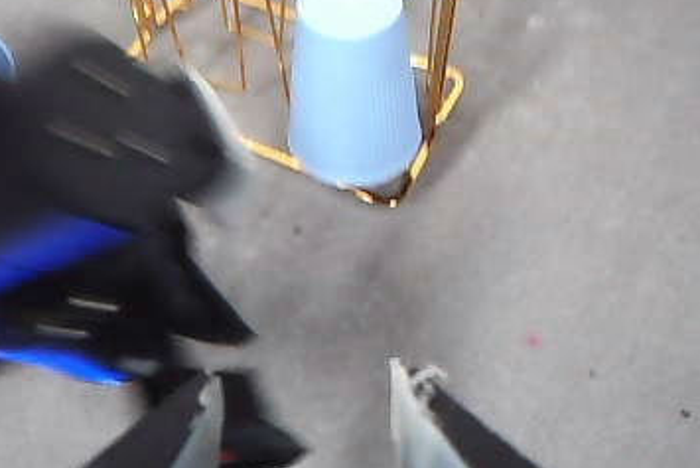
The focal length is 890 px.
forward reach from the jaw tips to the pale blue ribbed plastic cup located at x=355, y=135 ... 37.6 centimeters
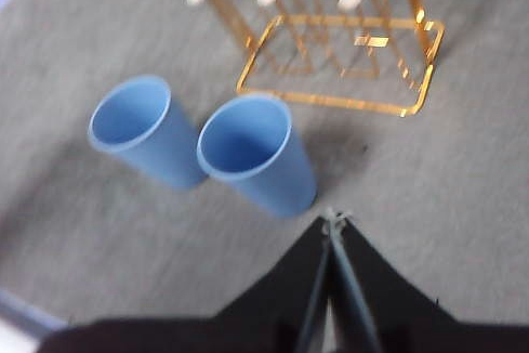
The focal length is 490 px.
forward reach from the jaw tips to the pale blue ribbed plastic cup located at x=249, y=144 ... 32.1 centimeters
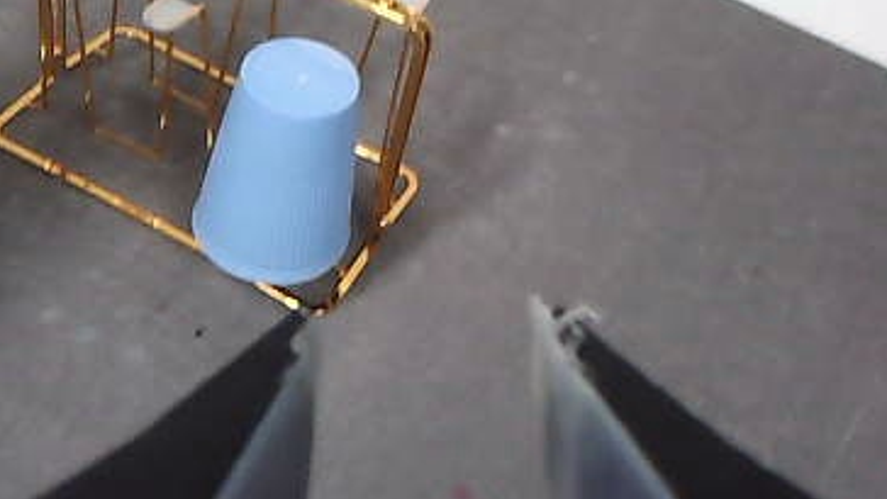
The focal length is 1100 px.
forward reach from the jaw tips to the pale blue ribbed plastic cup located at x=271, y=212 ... 36.6 centimeters
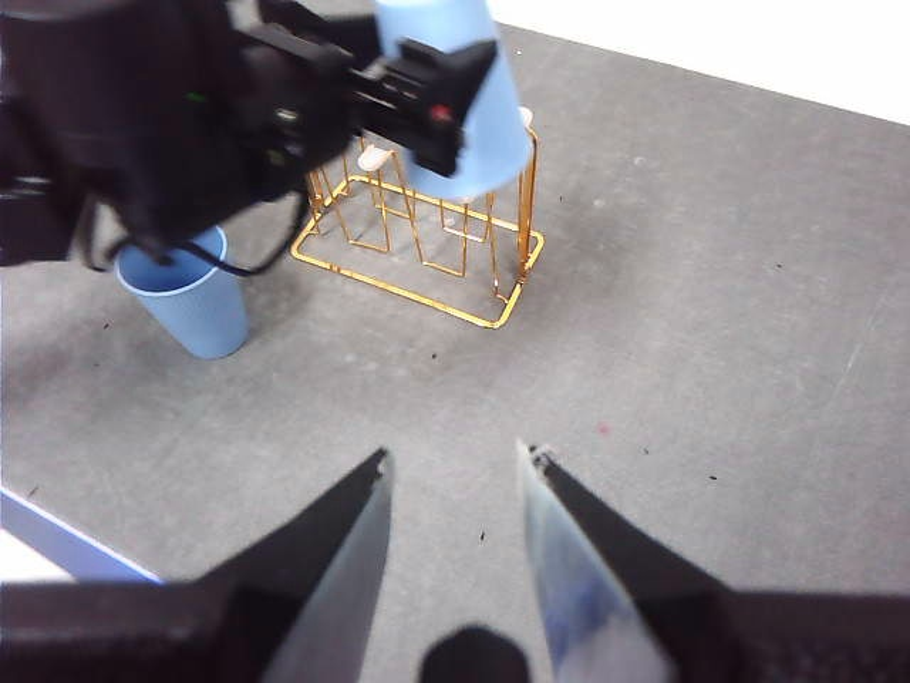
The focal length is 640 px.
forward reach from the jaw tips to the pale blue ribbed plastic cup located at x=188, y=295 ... 35.3 centimeters
